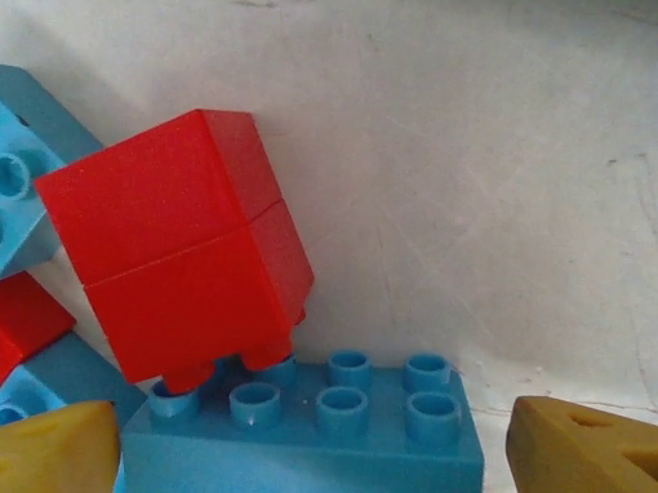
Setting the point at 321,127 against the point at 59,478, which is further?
the point at 321,127

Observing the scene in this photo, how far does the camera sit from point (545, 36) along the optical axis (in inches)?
3.76

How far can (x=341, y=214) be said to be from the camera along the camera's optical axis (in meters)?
0.108

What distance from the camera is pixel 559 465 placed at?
0.079 m

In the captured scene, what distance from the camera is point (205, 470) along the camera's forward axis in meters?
0.089

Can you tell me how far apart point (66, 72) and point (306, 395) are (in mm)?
86

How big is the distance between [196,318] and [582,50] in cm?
8.5

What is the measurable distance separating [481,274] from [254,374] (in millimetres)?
52

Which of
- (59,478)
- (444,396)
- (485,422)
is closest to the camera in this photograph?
(59,478)

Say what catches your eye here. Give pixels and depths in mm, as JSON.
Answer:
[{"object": "long blue brick", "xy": [310, 461], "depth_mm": 86}]

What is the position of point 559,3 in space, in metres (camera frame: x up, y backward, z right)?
(0.045, -0.094, 0.042)

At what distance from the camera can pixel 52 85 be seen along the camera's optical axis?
10.8 cm

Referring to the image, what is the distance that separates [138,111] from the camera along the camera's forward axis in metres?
0.107

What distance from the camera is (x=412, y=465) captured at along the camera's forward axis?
84 millimetres

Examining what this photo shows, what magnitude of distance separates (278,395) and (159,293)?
0.094 feet

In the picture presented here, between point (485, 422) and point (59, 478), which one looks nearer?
point (59, 478)

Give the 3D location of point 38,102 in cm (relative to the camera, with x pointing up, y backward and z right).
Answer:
(3.0, -10.1, -6.0)

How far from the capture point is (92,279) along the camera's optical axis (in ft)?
0.271
